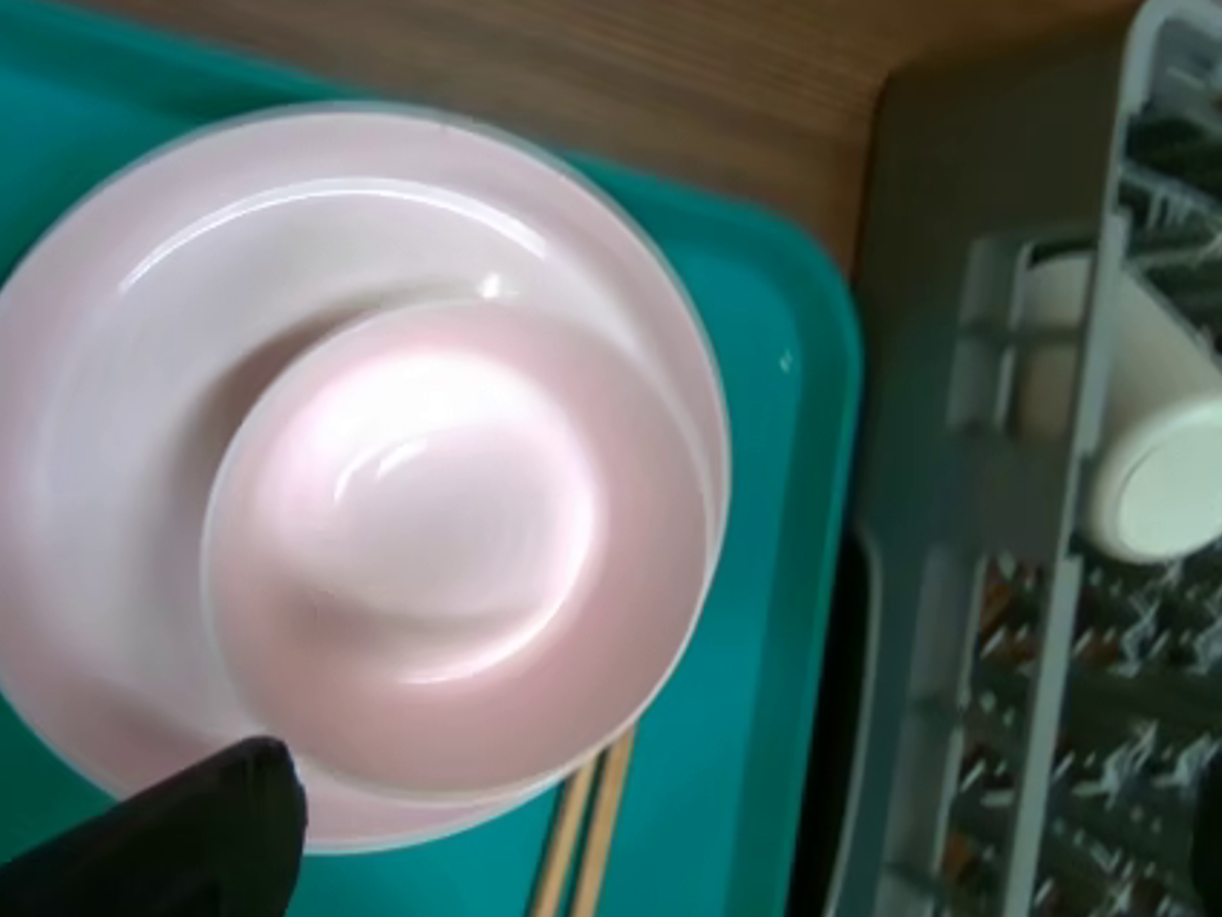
To drag the white cup toward the centre of the photo, which way should it be pulled, left or right?
(A) right
(B) left
B
If the image is split into two equal columns numbered 0 and 1 from the right, which holds the white cup, column 1 or column 0?
(A) column 1
(B) column 0
B
